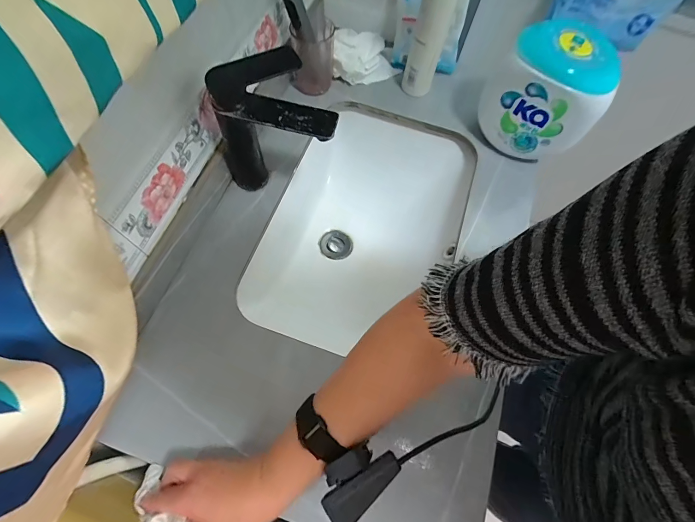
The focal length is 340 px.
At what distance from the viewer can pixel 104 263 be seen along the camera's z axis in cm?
20.0

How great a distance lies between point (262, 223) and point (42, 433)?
430mm

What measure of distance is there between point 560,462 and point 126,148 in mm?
689

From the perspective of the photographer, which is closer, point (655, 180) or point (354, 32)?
point (655, 180)

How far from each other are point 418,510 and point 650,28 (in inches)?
35.61

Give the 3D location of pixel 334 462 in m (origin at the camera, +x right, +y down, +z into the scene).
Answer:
(-0.011, 0.169, 0.286)

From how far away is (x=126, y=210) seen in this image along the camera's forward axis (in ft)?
1.231

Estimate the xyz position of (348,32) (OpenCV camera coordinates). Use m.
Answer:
(0.002, -0.432, 0.645)

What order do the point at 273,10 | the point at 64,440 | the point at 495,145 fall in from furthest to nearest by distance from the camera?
the point at 495,145, the point at 273,10, the point at 64,440

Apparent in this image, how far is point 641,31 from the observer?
2.111ft

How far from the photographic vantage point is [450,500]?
39.7cm

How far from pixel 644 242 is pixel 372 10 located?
660 mm

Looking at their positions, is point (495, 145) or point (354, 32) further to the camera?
point (354, 32)

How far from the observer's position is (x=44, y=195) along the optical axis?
17.4 centimetres

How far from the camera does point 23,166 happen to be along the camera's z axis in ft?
0.472

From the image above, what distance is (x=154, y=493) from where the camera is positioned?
34.6 cm

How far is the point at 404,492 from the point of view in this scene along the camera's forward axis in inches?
15.75

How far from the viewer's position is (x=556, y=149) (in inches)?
20.99

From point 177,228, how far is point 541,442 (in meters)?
0.547

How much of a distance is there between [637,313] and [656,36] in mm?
783

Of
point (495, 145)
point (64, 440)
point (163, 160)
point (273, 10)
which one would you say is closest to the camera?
point (64, 440)

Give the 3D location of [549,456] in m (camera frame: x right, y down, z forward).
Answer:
(0.243, 0.236, 0.411)

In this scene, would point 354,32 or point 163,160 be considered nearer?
point 163,160
